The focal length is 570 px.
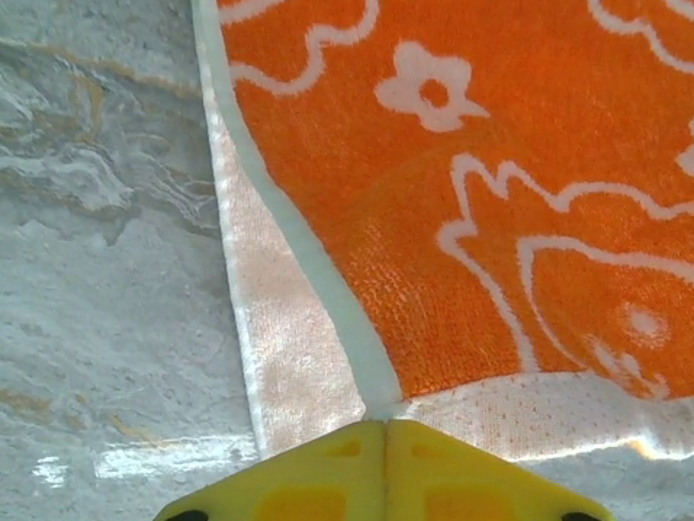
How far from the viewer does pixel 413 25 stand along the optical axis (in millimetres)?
230

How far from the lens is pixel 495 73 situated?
24.0cm

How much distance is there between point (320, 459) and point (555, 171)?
0.586 ft

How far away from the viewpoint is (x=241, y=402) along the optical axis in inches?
9.69

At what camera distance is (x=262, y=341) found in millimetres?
244

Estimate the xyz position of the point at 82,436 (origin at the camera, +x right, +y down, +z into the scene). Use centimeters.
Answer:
(-10.5, 7.0, 23.3)

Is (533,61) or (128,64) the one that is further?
(533,61)

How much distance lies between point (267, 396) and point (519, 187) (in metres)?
0.136

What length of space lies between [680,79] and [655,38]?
2.3 cm

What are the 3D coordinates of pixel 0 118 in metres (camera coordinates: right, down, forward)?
(-0.125, -0.052, 0.209)

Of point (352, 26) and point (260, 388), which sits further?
point (260, 388)

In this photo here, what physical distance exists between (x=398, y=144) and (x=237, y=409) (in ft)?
0.426

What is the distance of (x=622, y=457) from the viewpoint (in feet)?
0.978

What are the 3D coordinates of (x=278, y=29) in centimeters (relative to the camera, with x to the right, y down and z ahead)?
(-2.6, -8.7, 21.4)

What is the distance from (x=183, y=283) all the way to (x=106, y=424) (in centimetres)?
6.4

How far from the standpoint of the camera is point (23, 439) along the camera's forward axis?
22.8 centimetres

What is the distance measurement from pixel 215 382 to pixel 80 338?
0.181 ft

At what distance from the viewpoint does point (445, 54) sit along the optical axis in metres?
0.235

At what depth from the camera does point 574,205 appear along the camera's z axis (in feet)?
0.691

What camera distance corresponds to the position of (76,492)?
236 millimetres
